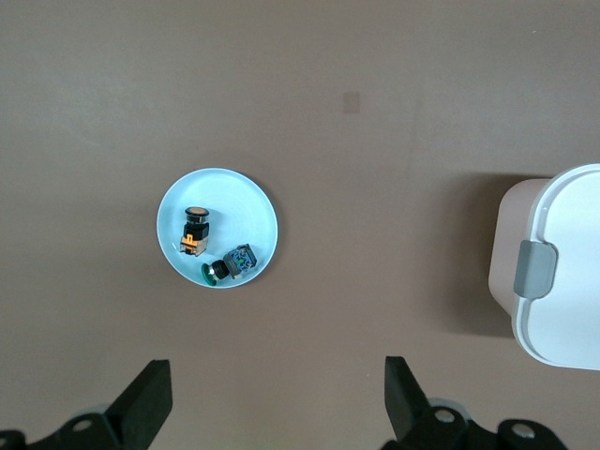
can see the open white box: no
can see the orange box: no
